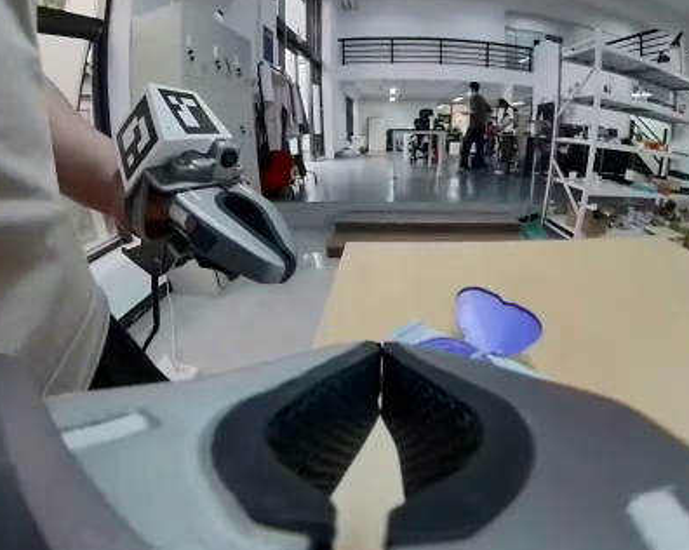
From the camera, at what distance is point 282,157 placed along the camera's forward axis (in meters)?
2.76

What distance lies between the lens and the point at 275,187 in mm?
2850

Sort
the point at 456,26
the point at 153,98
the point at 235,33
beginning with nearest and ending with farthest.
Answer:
the point at 153,98, the point at 235,33, the point at 456,26

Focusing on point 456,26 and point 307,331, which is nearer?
point 307,331

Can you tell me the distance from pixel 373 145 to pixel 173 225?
521.7cm

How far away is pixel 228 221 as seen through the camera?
20.3cm

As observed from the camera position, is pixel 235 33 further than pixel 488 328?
Yes

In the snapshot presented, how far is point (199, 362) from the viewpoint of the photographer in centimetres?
136.1

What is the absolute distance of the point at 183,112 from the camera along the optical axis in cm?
19.1

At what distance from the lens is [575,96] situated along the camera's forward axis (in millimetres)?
1470

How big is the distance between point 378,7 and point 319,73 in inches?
71.60

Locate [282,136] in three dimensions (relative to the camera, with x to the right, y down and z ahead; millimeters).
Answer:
(-778, -1599, 2803)

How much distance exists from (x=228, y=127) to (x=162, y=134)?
1.93 m

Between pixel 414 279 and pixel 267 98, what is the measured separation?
2.89 meters

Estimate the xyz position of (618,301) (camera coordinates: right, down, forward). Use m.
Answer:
(0.487, 0.082, 0.336)

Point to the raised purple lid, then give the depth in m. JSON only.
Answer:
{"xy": [496, 324], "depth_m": 0.287}

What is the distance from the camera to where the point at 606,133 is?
1543mm

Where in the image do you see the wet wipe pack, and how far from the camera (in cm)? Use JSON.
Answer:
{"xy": [411, 335], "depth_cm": 33.2}

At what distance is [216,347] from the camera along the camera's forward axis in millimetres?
1459
